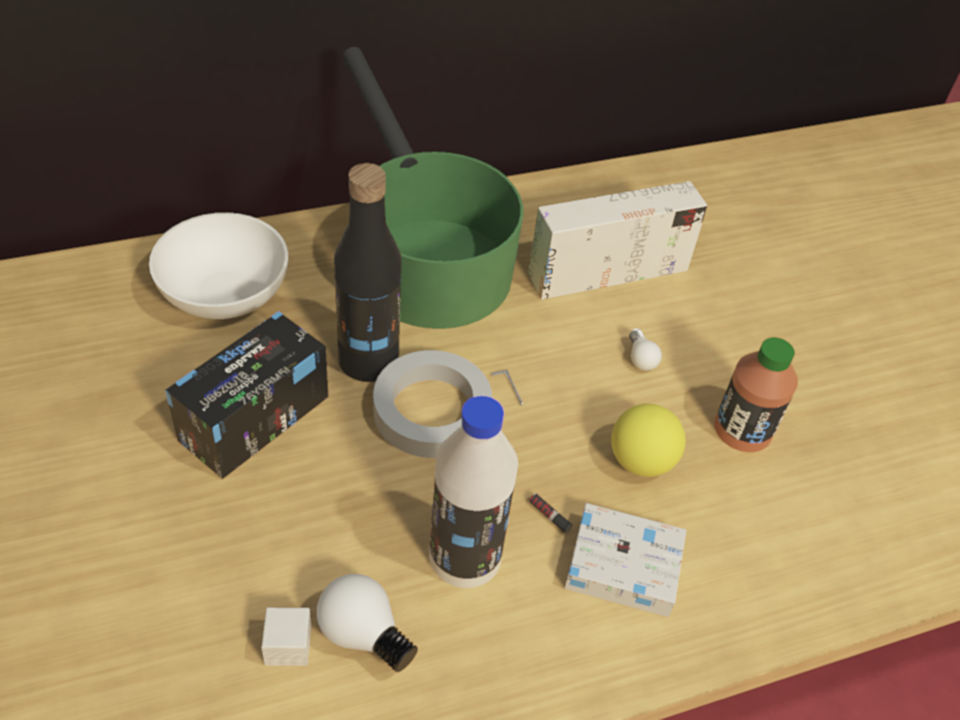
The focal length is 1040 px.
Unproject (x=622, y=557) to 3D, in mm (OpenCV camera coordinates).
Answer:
(120, 166, 874)

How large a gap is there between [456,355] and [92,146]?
0.55 metres

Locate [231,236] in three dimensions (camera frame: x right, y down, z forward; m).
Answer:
(-0.262, -0.130, 1.095)

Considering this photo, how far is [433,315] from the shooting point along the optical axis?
1049 millimetres

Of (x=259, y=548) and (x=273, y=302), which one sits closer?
(x=259, y=548)

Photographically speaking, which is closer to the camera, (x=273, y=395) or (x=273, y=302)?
(x=273, y=395)

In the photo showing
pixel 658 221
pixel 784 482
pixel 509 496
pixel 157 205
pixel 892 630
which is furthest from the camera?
pixel 157 205

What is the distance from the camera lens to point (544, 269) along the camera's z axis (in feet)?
3.53

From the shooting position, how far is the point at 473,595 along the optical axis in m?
0.87

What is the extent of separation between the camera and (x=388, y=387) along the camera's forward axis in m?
0.98

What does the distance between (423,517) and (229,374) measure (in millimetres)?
211

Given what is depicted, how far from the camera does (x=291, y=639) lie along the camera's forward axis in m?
0.80

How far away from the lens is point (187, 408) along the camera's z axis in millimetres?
882

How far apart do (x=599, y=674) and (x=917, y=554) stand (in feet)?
1.05

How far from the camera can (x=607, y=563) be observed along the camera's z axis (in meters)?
0.87

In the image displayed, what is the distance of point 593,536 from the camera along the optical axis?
88.5 cm

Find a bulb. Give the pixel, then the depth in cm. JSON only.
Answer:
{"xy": [644, 351], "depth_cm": 102.8}

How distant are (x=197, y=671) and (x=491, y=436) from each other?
0.990 feet

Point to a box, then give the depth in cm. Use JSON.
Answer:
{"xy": [627, 560], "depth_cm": 87.2}
